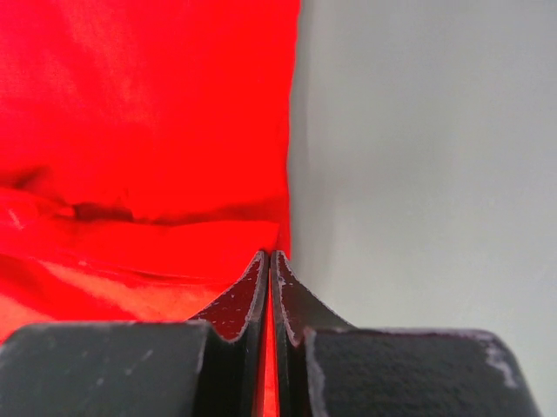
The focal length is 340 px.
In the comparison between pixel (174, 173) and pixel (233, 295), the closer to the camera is pixel (233, 295).
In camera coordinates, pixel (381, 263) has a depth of 0.20 meters.
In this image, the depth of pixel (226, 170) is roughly 0.19 meters.
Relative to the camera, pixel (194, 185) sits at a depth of 0.19 meters.
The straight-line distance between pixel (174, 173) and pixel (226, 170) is 0.03 meters.
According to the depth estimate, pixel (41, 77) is 0.19 meters from the camera.
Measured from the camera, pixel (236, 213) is 0.19 meters away.
